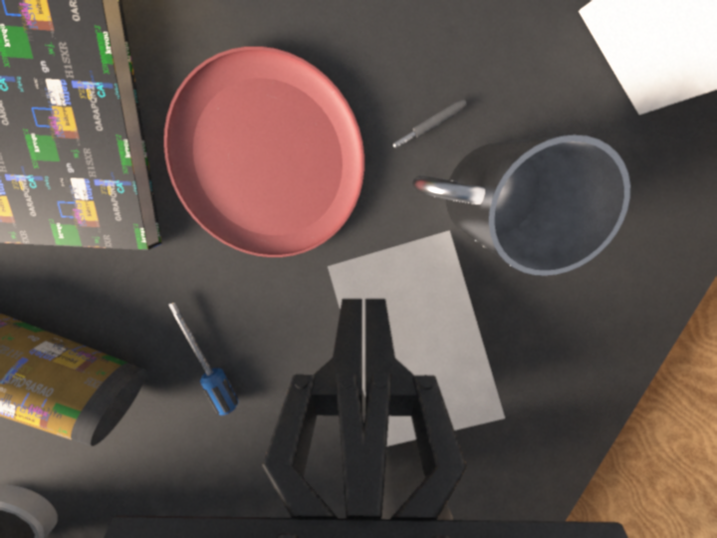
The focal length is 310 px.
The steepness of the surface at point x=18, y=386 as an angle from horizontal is 34°.
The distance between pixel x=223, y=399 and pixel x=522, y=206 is 31.4 cm.
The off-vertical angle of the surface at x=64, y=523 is 90°.
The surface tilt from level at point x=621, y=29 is 71°.
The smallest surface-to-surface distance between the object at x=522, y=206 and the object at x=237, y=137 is 4.0 cm.
